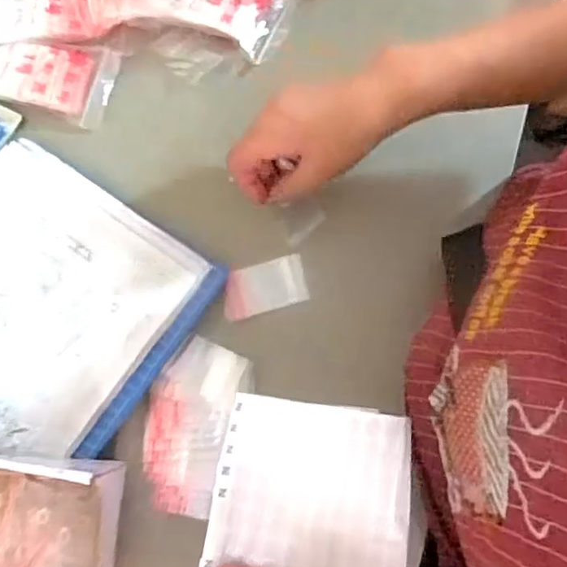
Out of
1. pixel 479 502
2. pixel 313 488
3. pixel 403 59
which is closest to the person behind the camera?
pixel 479 502

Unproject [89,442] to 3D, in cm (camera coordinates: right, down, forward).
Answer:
(-14.2, 11.6, 45.6)

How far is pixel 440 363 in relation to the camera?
0.352m

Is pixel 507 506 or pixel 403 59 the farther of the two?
pixel 403 59

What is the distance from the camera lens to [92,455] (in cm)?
45.1

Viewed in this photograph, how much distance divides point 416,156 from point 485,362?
274 mm

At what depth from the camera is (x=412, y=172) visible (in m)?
0.501

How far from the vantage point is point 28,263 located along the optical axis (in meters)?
0.496

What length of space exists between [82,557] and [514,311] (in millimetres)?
341

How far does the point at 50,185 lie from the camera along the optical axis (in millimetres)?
502

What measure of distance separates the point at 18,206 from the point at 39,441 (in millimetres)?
193

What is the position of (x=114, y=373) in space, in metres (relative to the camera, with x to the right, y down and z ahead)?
(-0.126, 0.067, 0.461)

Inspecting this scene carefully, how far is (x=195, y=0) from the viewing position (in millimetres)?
515

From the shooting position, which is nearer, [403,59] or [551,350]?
[551,350]

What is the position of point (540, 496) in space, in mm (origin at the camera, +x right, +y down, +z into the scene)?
(107, 87, 233)

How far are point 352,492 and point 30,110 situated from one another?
424mm

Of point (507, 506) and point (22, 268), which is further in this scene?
point (22, 268)

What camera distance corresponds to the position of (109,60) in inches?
20.73

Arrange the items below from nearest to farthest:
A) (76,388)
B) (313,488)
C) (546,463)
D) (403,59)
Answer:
(546,463), (313,488), (403,59), (76,388)

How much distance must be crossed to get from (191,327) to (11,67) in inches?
11.20

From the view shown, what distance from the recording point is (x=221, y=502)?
1.118 feet

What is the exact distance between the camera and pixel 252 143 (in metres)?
0.416

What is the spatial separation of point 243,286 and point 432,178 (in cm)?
19.3
